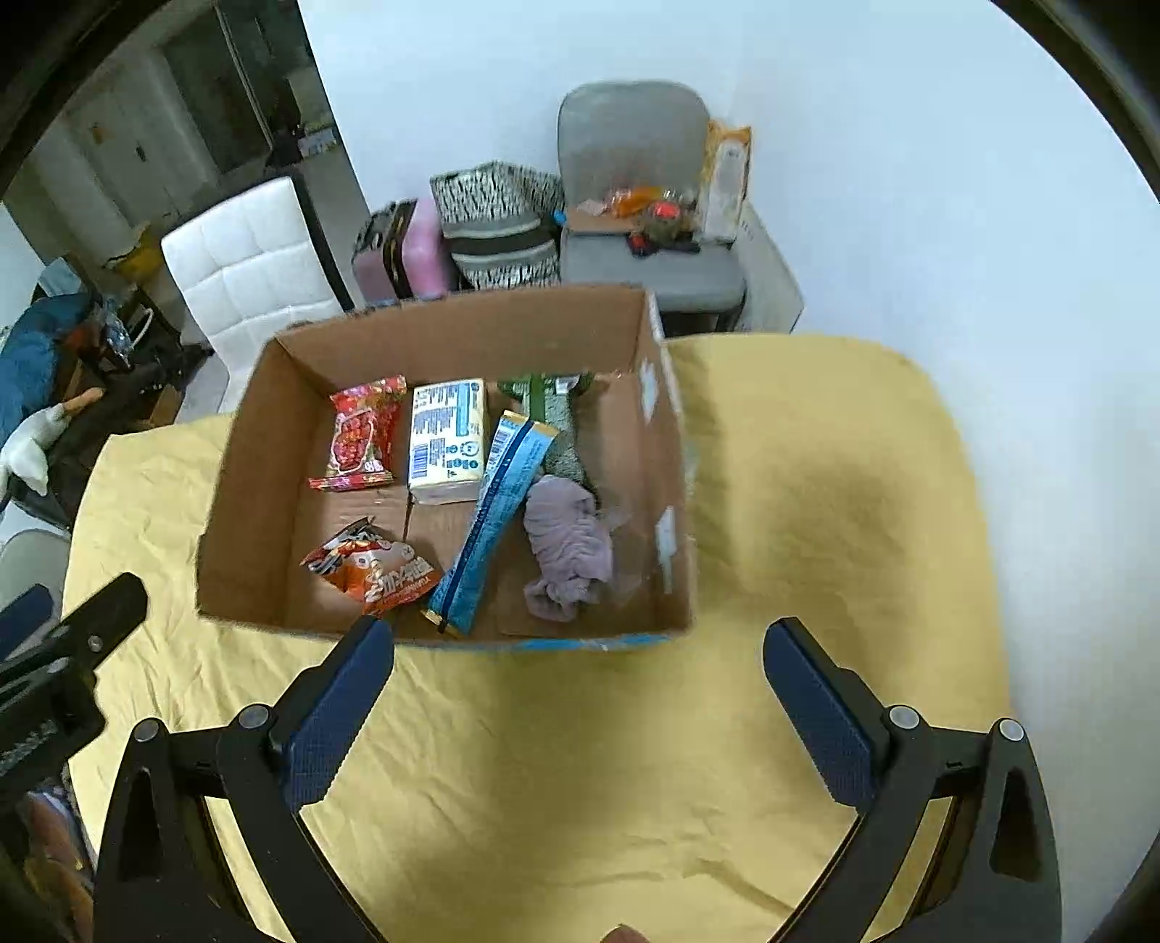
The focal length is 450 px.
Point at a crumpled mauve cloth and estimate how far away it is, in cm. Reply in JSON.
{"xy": [570, 552], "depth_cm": 33.0}
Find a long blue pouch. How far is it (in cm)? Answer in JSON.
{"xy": [494, 508], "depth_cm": 36.9}
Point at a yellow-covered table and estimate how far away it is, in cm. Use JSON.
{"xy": [581, 762], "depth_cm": 31.3}
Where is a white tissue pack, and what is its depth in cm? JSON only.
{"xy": [448, 441], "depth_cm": 38.1}
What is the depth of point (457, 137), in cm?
95.0
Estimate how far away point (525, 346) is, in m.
0.409
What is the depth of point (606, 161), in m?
0.967
